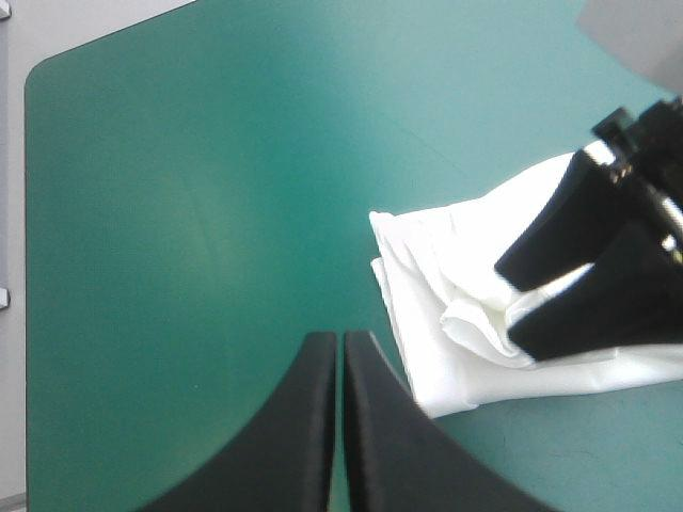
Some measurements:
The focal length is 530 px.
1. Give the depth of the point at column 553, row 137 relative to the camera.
45.0 cm
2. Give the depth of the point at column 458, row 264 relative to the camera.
42.5 cm
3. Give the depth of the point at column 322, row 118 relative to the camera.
51.4 cm
